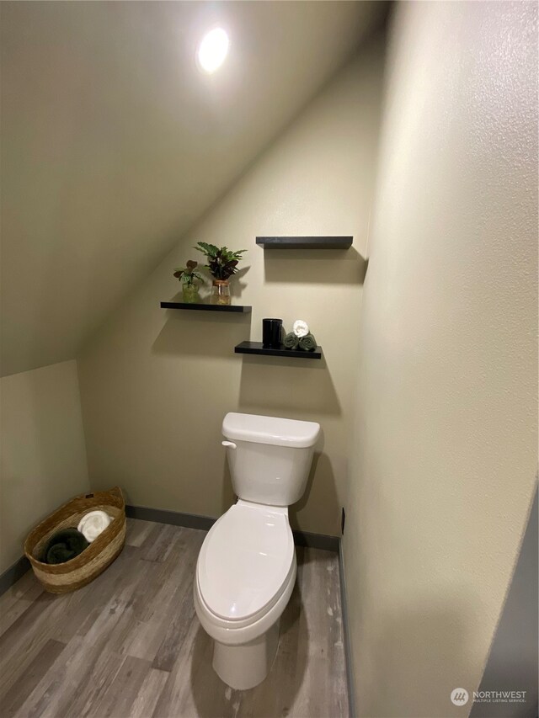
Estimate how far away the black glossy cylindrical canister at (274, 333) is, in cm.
135.0
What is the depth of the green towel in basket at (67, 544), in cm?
141.5
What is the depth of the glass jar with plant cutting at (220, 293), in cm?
139.4
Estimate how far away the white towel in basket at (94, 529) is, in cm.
154.1
